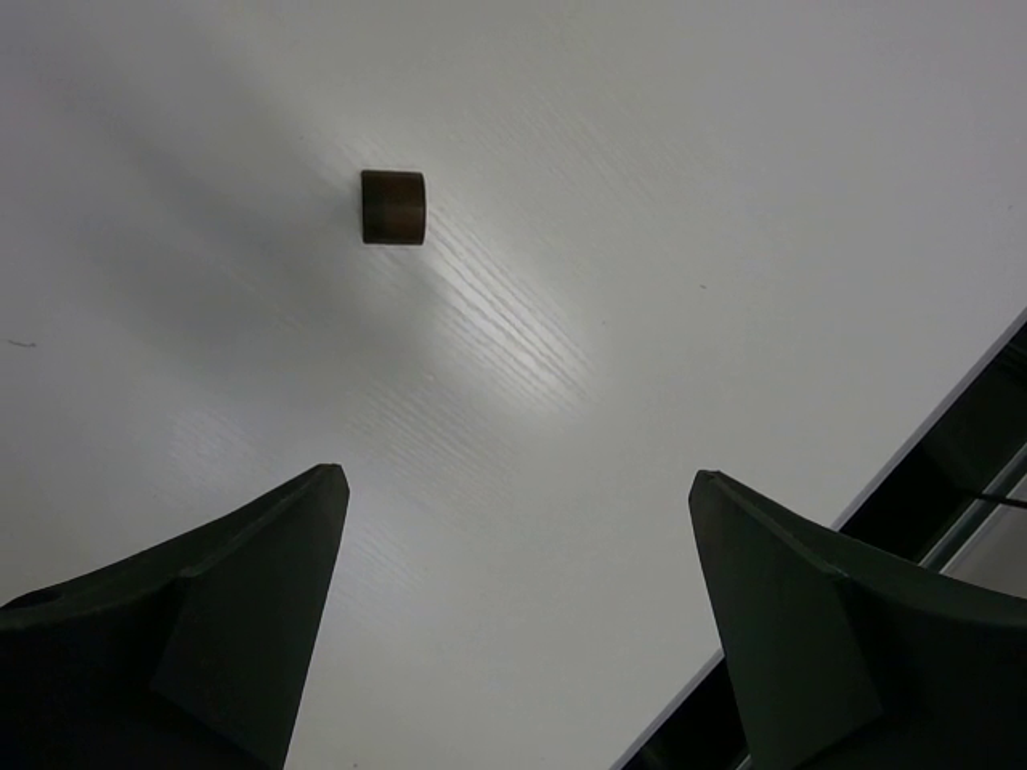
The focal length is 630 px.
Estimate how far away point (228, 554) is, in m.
0.092
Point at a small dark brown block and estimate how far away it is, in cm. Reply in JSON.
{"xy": [393, 193], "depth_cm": 29.8}
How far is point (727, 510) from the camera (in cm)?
12.3
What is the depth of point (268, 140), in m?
0.290
